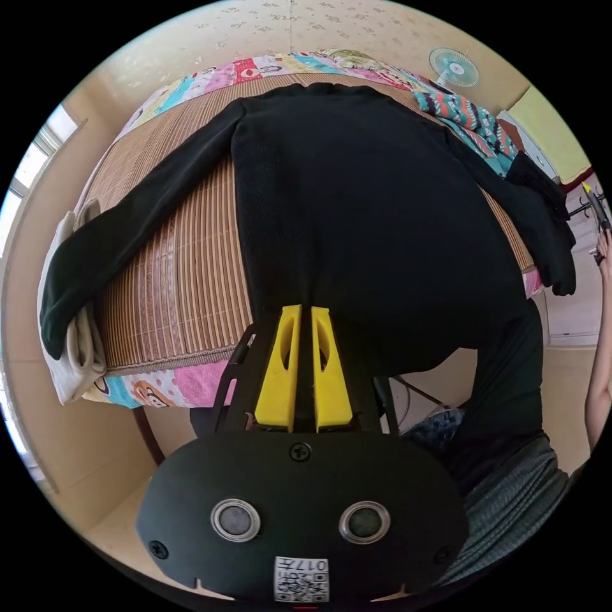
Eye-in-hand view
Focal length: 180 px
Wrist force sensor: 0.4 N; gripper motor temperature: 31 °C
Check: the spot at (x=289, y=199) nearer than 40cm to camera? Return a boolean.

true

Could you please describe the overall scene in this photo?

A gripper with yellow fingertips is held in front of a bed covered by a slatted mat, with a black long-sleeved garment spread out on it. Colorful patterned bedding shows around the mat, and a fan stands in the background. Part of a person is visible at the right side.

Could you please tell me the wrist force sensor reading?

0.4 N

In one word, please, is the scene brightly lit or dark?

Bright

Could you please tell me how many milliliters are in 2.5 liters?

2,500 milliliters

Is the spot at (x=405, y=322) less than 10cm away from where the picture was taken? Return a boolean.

false

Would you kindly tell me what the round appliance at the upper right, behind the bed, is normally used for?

Blowing air to cool people

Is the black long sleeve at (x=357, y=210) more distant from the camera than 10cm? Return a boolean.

true

